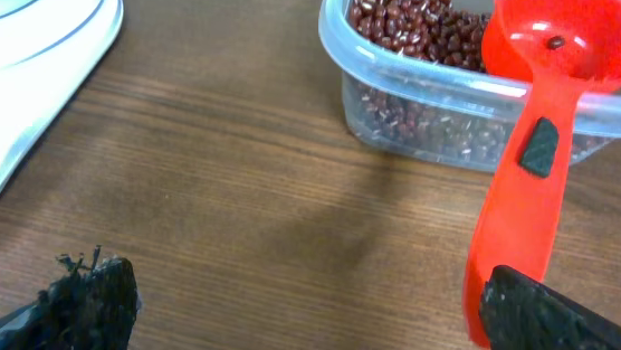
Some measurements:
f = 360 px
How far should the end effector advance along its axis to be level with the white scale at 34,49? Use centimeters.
About 12.7 cm.
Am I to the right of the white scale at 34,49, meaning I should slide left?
Yes.
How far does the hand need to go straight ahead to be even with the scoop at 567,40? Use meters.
Approx. 0.109 m.
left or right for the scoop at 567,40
I'd say right.
